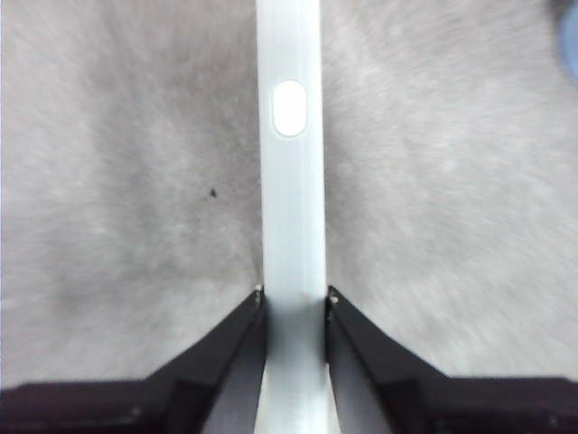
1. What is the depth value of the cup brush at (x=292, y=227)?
116mm
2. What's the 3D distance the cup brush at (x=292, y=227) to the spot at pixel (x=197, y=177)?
96mm
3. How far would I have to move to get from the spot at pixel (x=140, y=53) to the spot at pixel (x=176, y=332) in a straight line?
136mm
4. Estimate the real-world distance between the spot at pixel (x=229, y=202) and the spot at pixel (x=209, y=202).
10mm
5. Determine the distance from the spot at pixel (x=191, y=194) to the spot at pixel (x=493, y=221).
148mm
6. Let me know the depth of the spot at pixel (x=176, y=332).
188mm
